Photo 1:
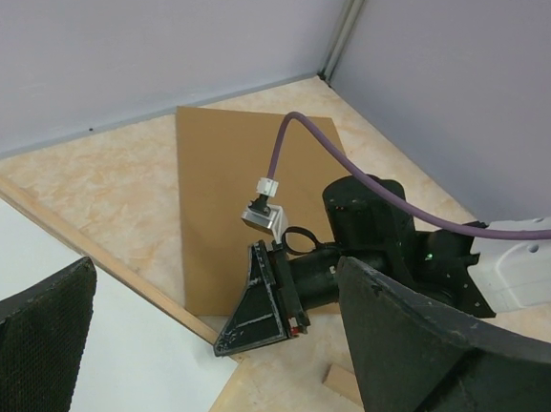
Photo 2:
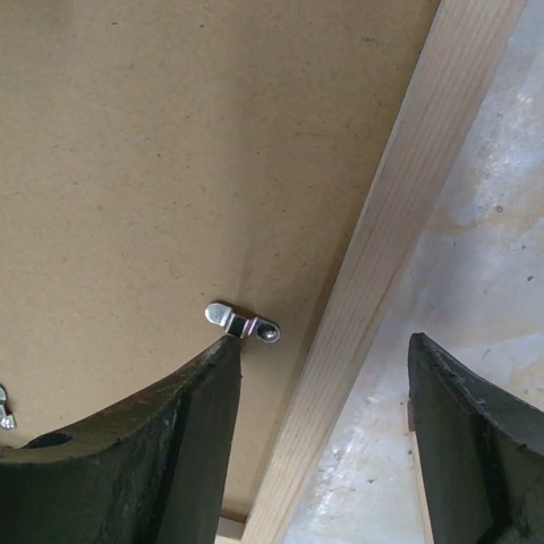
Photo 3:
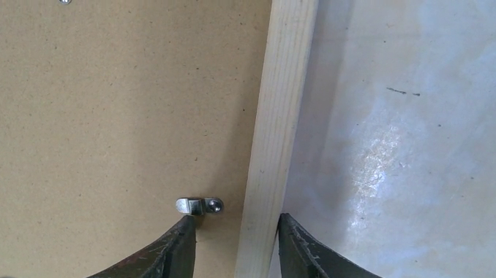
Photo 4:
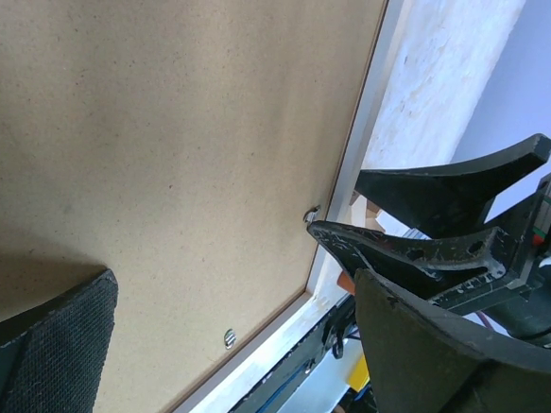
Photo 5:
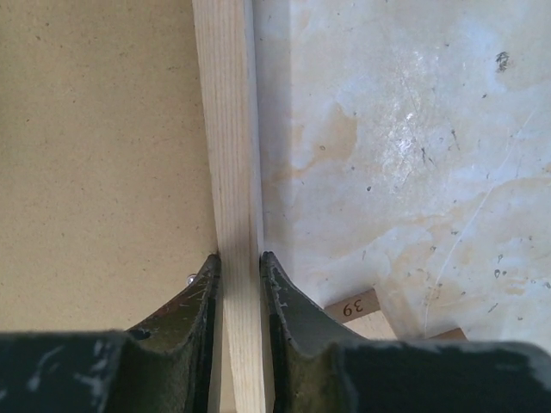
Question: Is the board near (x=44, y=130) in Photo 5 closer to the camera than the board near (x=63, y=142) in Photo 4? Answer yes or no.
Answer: No.

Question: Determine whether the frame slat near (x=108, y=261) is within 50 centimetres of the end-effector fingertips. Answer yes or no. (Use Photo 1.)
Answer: Yes.

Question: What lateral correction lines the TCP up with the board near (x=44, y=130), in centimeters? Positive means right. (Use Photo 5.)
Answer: -7

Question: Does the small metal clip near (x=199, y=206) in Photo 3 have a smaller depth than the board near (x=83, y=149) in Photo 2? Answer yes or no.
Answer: No.

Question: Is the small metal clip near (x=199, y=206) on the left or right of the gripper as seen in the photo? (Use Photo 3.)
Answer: left

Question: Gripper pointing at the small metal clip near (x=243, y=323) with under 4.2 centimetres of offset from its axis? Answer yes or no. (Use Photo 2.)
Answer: Yes.

